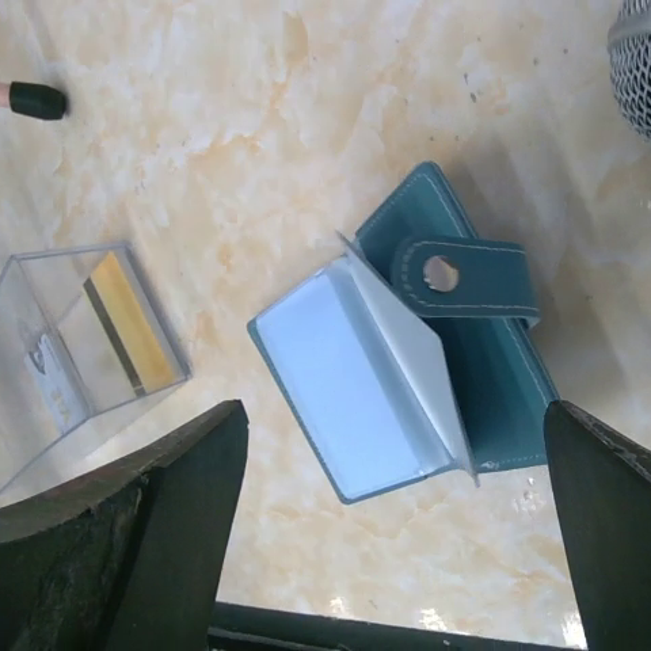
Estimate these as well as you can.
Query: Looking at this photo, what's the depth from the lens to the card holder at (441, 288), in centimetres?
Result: 16.3 centimeters
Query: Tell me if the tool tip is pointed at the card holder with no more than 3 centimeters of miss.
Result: yes
